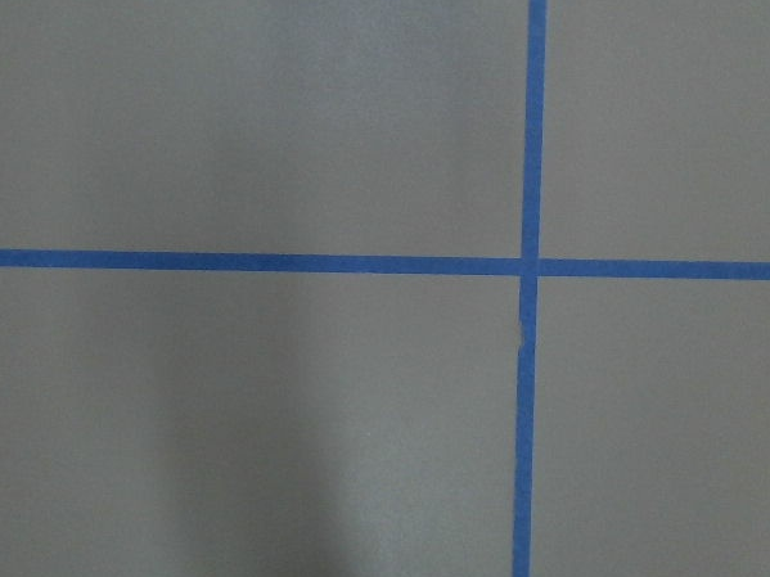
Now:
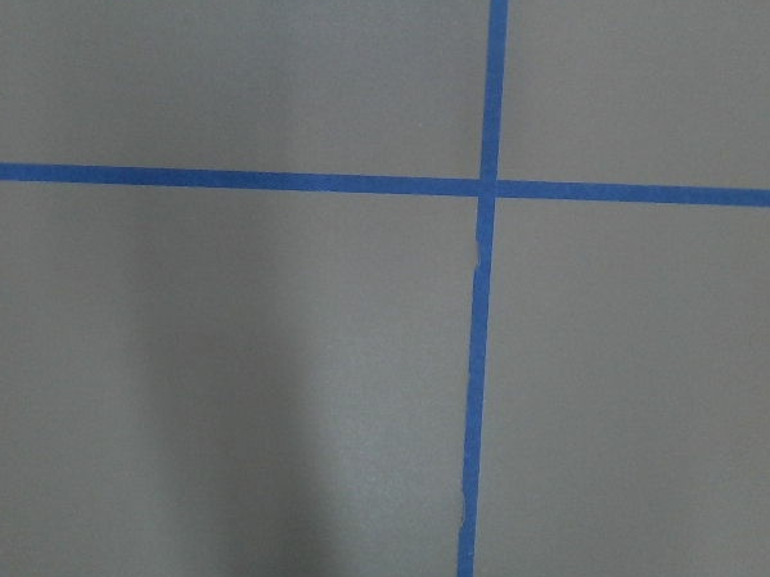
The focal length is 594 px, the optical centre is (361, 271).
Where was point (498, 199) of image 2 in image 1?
[540, 278]
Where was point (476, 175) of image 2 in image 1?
[517, 254]
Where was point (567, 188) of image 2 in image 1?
[611, 265]
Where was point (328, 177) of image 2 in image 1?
[366, 259]
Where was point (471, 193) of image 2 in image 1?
[512, 272]
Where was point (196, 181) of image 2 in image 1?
[232, 265]
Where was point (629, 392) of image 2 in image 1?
[684, 477]
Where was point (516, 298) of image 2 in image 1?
[562, 380]
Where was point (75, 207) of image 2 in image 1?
[109, 293]
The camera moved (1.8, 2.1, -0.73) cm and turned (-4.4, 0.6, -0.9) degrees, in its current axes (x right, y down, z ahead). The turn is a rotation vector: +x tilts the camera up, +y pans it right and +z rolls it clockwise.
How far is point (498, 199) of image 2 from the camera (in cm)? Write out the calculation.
In image 1: (540, 278)
Lens distortion: small
Without the rotation = (540, 278) rotated by (4.4, -0.6, 0.9) degrees = (534, 235)
Disparity in x = 534 - 498 = 36 px
Pixels from centre = 534 - 361 = 173 px
Depth = (focal length × move right - pixels from centre × move ahead) / disparity = (594 × 1.8 - 173 × (-0.73)) / 36 = (1069.2 - (-126.29)) / 36 = 1195.49 / 36 = 33.2 cm
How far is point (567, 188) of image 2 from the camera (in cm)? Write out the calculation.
In image 1: (611, 265)
Lens distortion: small
Without the rotation = (611, 265) rotated by (4.4, -0.6, 0.9) degrees = (605, 223)
Disparity in x = 605 - 567 = 38 px
Pixels from centre = 605 - 361 = 244 px
Depth = (focal length × move right - pixels from centre × move ahead) / disparity = (594 × 1.8 - 244 × (-0.73)) / 38 = (1069.2 - (-178.12)) / 38 = 1247.32 / 38 = 32.8 cm
